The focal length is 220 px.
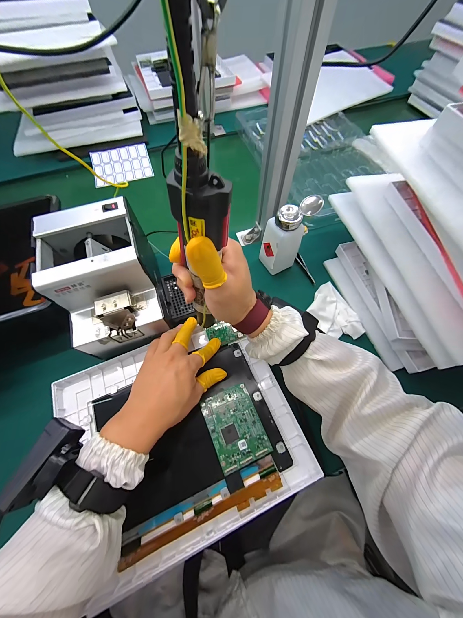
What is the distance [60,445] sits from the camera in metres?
0.21

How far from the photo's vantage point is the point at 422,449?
214 mm

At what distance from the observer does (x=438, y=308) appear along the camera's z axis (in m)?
0.28

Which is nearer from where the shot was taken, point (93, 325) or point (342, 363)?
point (342, 363)

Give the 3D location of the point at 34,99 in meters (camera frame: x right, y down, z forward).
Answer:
(-0.445, -0.473, 0.488)

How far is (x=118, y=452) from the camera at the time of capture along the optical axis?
20.9 cm

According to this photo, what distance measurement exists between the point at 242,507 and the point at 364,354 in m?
0.23

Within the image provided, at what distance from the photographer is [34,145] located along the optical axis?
1.850ft

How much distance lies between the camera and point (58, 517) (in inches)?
7.01

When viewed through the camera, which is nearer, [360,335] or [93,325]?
[93,325]

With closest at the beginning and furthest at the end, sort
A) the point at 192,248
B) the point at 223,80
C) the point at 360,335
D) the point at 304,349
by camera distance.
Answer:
the point at 192,248 < the point at 304,349 < the point at 360,335 < the point at 223,80

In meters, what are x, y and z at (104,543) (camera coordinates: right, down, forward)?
(-0.109, 0.202, 0.187)

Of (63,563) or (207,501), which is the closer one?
(63,563)

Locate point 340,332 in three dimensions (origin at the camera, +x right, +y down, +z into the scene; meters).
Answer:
(0.188, 0.041, 0.374)

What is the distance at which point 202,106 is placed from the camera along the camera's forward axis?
587 millimetres

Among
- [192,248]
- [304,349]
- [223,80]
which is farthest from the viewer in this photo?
[223,80]

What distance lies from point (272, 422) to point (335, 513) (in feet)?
0.97

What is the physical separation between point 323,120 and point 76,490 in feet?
3.11

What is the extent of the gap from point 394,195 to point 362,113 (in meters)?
0.75

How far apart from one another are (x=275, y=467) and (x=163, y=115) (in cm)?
94.1

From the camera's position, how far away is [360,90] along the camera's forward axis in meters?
0.68

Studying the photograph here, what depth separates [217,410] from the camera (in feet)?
1.00

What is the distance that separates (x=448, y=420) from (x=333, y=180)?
534 millimetres
